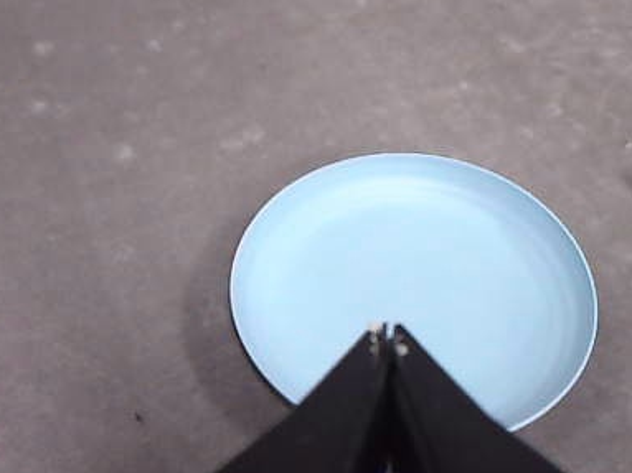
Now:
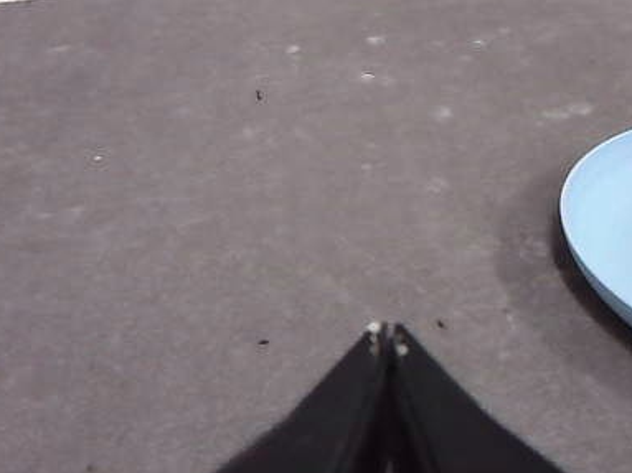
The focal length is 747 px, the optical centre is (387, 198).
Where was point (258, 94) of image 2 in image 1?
out of view
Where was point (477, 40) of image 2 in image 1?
[152, 41]
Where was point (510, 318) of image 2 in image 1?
[198, 397]
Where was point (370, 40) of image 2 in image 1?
[38, 49]
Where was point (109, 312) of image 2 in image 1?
out of view
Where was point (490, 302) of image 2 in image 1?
[180, 383]
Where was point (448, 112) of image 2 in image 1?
[129, 152]
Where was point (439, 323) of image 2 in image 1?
[137, 417]
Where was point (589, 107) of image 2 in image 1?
[261, 132]
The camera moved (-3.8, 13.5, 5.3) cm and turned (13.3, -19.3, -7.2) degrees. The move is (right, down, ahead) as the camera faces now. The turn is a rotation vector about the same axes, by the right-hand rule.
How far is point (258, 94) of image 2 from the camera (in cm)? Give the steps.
In image 1: out of view, so can't triangulate
Depth ≈ 51.9 cm
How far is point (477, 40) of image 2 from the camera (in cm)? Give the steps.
In image 1: (152, 41)
Lens distortion: small
Corrected for the turn = (152, 41) rotated by (-13.3, 19.3, 7.2) degrees = (423, 210)
Parallax in y = 210 - 40 = 170 px
Pixels from centre = 210 - 198 = 12 px
Depth = (focal length · move down - pixels from centre · move ahead) / parallax = (747 · 13.5 - 12 · 5.3) / 170 = (10084.5 - 63.6) / 170 = 10020.9 / 170 = 58.9 cm
